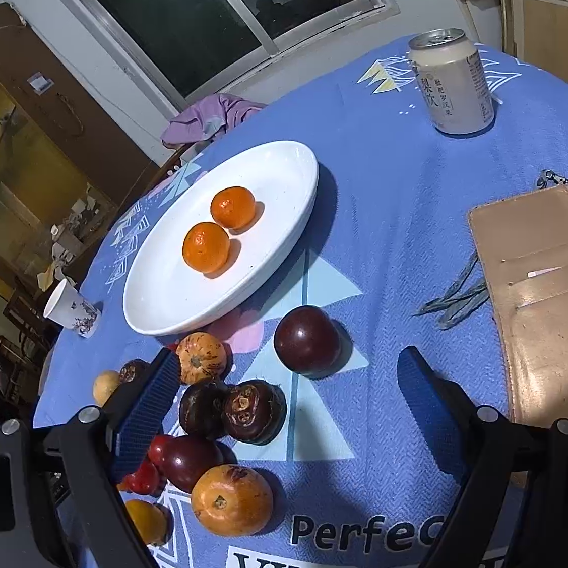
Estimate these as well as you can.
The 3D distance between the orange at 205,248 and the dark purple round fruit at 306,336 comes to 14.5 cm.
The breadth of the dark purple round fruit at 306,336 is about 3.6 cm.
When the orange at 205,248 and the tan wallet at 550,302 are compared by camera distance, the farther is the orange.
